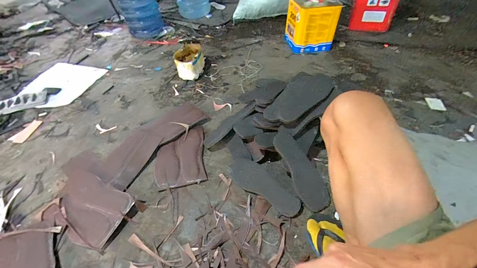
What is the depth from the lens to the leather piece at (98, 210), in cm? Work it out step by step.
Edge pixels: (67, 175), (130, 209)
True size across the line of sight ≈ 23.1 cm
Size in pixels = sqrt((130 - 67)^2 + (209 - 175)^2) = 72 px
Focal length ≈ 220 px
Depth = focal length * true size / size in pixels = 220 * 23.1 / 72 = 70.6 cm
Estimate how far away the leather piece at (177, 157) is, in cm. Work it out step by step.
Edge pixels: (190, 128), (190, 184)
True size across the line of sight ≈ 21.5 cm
Size in pixels = 184 - 128 = 56 px
Depth = focal length * true size / size in pixels = 220 * 21.5 / 56 = 84.5 cm
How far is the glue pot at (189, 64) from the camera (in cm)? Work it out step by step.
Edge pixels: (189, 43), (189, 80)
True size across the line of sight ≈ 21.1 cm
Size in pixels = 80 - 43 = 37 px
Depth = focal length * true size / size in pixels = 220 * 21.1 / 37 = 125.5 cm
